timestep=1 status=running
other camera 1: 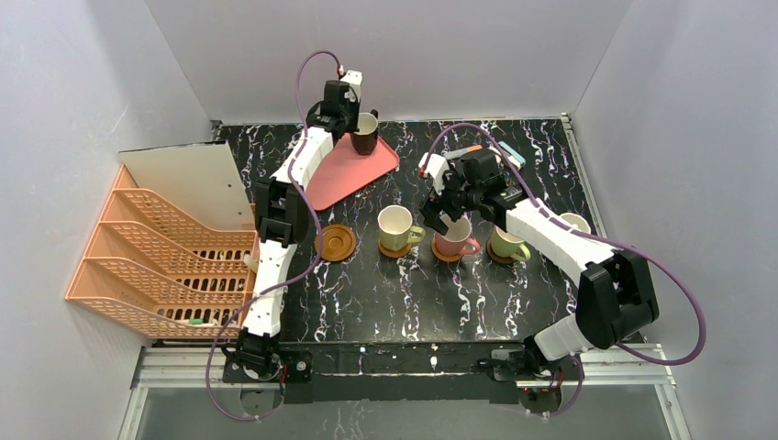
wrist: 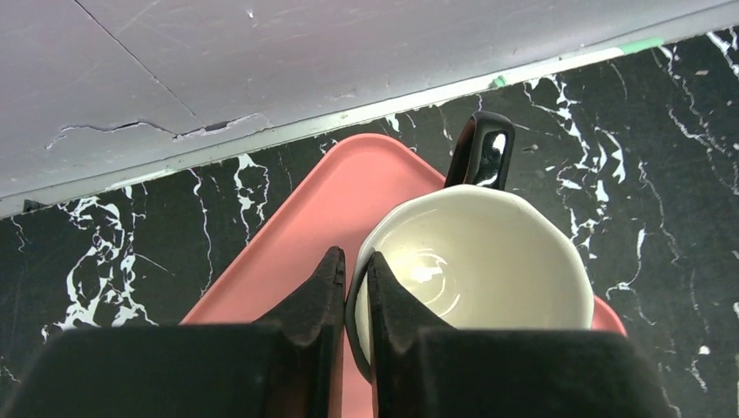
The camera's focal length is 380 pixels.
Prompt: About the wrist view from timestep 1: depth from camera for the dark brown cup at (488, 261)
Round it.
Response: 0.15 meters.

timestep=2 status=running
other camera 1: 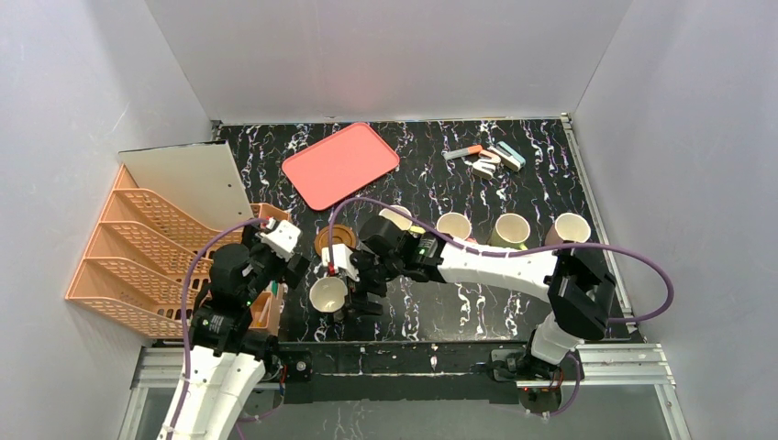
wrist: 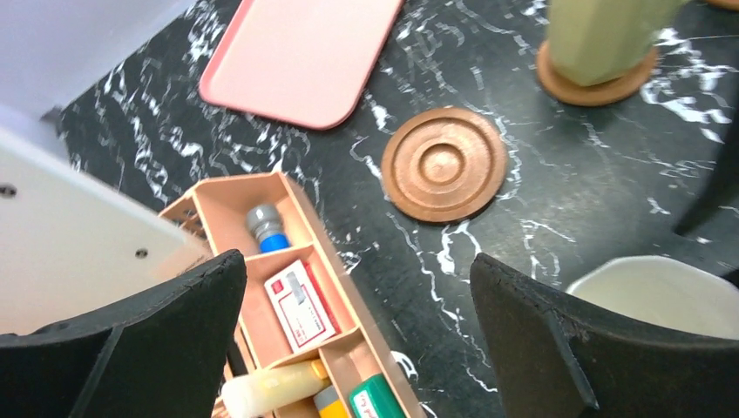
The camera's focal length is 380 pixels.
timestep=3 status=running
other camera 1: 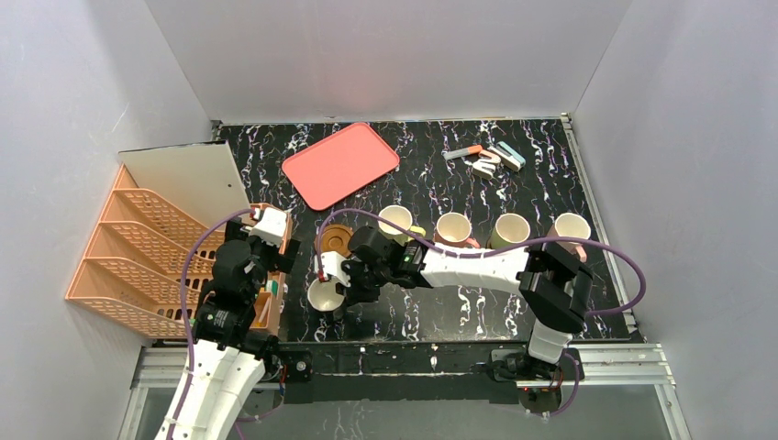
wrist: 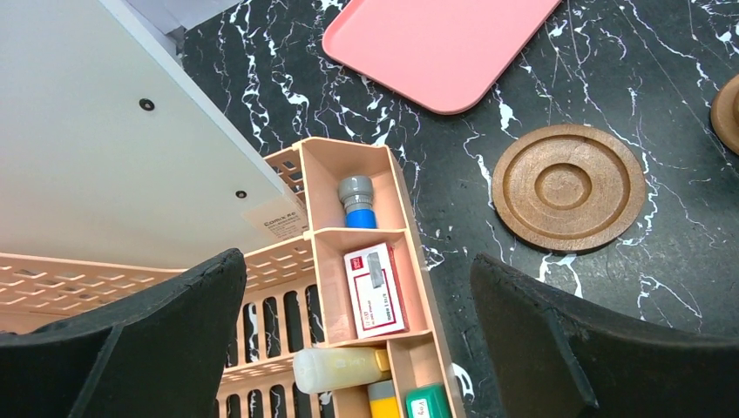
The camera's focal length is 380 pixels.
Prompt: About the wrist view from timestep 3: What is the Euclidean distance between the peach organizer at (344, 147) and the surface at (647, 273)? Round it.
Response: 0.25 meters.

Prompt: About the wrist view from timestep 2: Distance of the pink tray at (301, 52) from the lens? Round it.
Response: 0.44 meters.

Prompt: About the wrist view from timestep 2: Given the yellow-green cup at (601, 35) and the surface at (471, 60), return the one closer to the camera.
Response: The yellow-green cup at (601, 35).

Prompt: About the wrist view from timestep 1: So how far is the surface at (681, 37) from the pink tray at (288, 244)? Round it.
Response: 0.30 meters.

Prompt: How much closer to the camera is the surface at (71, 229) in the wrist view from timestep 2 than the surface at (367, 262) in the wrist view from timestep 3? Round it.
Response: 0.06 meters.

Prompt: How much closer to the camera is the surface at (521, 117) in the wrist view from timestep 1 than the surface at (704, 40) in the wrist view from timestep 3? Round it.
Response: 0.05 meters.

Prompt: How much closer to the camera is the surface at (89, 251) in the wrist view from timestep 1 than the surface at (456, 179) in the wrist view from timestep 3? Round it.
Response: 0.09 meters.

